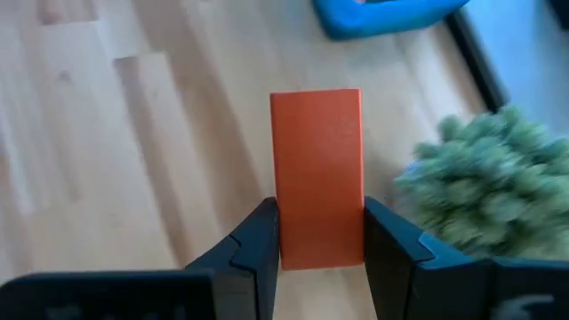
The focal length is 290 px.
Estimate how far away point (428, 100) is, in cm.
35.6
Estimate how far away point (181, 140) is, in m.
0.256
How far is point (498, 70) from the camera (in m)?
0.399
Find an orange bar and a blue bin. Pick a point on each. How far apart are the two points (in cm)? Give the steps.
Orange bar: at (315, 116), depth ≈ 9.2 cm
Blue bin: at (352, 19), depth ≈ 28.7 cm
Difference in the image plane ≈ 13.8 cm
Depth difference = 28.7 - 9.2 = 19.5 cm
Total distance = √(difference in the image plane² + depth difference²) = √(13.8² + 19.5²) = 23.9 cm
